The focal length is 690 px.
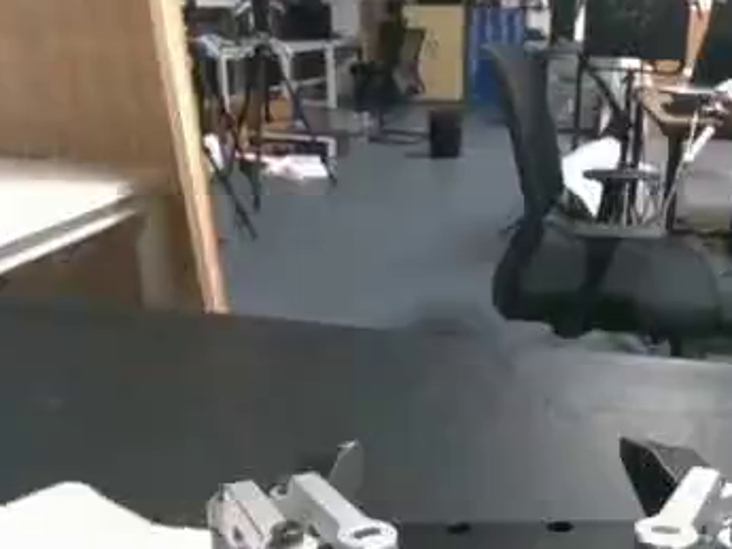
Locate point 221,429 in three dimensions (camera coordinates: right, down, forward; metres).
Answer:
(-0.098, 0.107, 0.493)

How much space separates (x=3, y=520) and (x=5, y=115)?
141.5cm

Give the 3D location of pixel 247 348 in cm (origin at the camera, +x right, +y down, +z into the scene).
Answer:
(-9.9, 6.4, 60.9)

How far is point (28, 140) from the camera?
1.61m

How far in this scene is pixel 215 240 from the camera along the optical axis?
128.4 cm

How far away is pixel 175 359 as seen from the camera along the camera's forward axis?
599mm

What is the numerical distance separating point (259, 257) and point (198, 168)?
2.24 metres

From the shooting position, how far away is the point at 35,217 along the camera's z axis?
1085 mm

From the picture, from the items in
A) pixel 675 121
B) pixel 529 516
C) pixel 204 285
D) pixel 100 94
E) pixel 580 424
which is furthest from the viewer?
pixel 675 121

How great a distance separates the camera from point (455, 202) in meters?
4.23

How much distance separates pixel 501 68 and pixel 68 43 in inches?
36.25

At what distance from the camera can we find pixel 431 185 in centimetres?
462.4

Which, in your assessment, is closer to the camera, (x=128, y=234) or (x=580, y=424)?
(x=580, y=424)

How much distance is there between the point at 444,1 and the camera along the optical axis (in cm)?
675.9

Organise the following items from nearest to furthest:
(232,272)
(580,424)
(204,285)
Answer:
(580,424)
(204,285)
(232,272)

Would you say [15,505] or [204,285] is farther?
[204,285]

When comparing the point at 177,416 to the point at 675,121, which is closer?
the point at 177,416

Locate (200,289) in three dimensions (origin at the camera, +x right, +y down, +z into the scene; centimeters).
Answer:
(-30.6, 2.9, 136.0)

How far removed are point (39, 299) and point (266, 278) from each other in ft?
7.93

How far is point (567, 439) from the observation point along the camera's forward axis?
450 mm

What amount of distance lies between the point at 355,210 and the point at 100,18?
267.2 cm

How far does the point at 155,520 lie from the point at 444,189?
420.5cm

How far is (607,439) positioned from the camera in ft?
1.47
